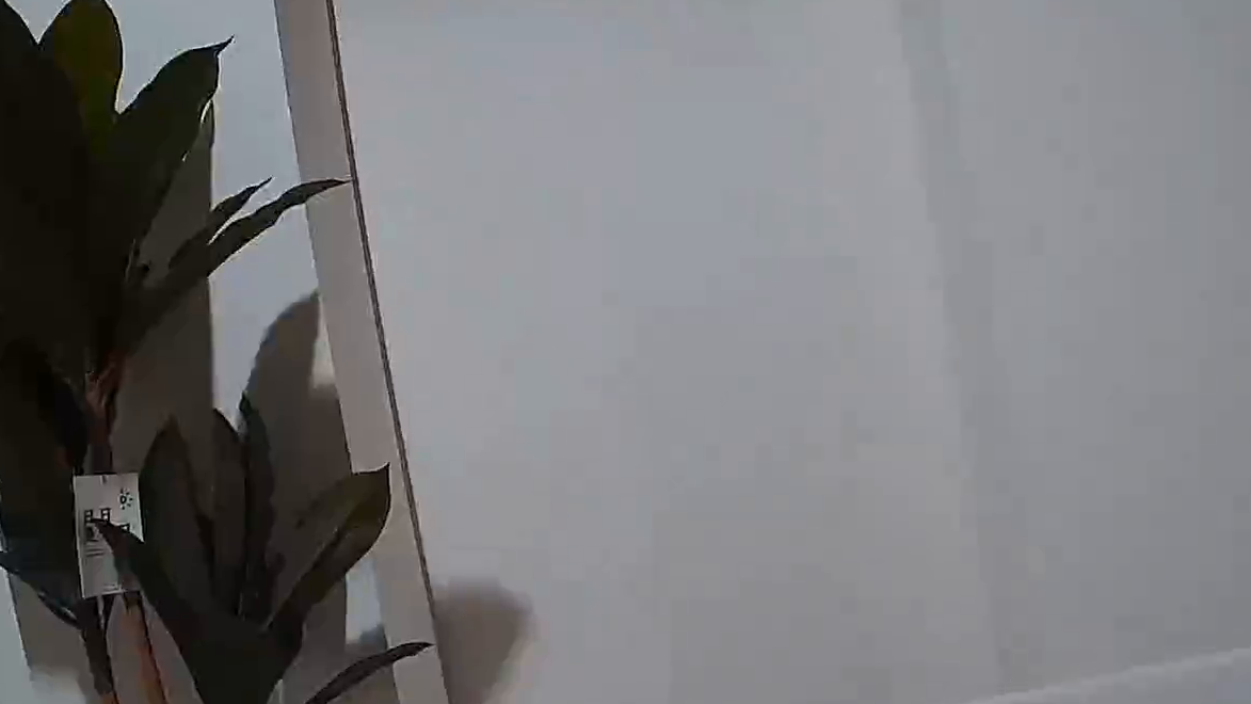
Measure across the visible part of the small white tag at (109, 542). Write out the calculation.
Actual size ~ 12.6 cm
Opposite edges: (106, 474), (113, 594)
Size in the image = sqrt((113 - 106)**2 + (594 - 474)**2) = 120 px
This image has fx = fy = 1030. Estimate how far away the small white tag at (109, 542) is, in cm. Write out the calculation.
Distance = focal length * actual size / size in the image = 1030 * 12.6 / 120 = 108.2 cm
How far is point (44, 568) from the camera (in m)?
1.03
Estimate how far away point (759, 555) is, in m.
1.48
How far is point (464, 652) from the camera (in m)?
1.48
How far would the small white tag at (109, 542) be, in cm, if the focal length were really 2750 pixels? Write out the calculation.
Distance = focal length * actual size / size in the image = 2750 * 12.6 / 120 = 288.8 cm
